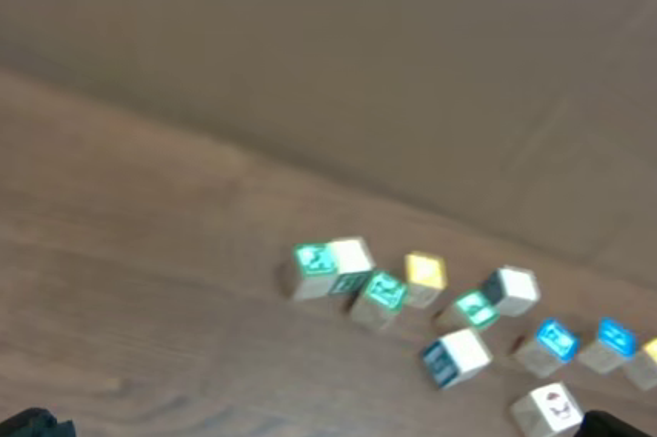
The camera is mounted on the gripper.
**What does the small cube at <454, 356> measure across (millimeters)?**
45 mm

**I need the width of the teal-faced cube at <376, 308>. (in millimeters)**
32 mm

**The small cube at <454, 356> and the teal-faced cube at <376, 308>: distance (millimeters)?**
66 mm

